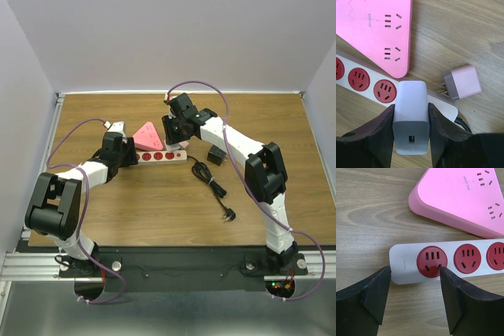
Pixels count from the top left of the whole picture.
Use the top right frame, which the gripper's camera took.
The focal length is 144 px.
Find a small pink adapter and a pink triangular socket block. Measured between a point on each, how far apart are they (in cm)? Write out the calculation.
Small pink adapter: pixel (463, 81), depth ≈ 19.3 cm
Pink triangular socket block: pixel (373, 32), depth ≈ 18.9 cm
Gap across the image ≈ 13.7 cm
Depth gap = 19.3 − 18.9 = 0.4 cm
Total distance = √(gap across the image² + depth gap²) = √(13.7² + 0.4²) = 13.7 cm
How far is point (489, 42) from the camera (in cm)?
19.9
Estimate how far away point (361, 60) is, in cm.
23.2
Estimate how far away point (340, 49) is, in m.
0.244
